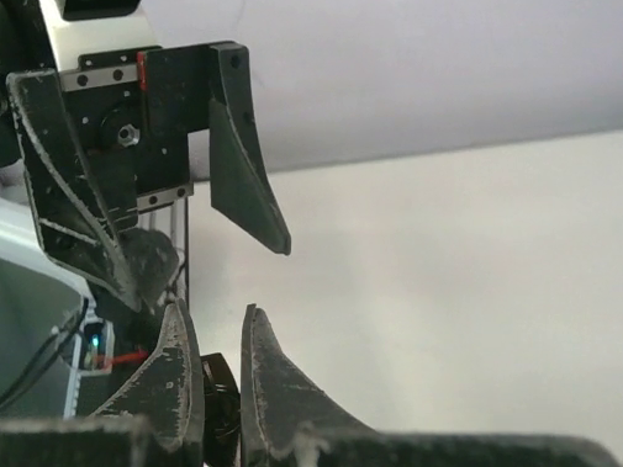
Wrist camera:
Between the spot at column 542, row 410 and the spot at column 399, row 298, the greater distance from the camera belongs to the spot at column 399, row 298.
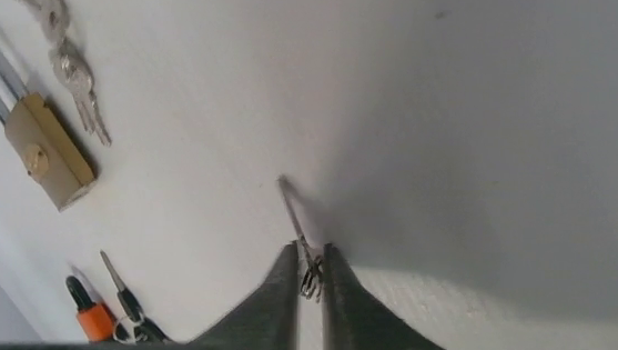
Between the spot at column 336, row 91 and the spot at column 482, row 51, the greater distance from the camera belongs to the spot at column 336, row 91.
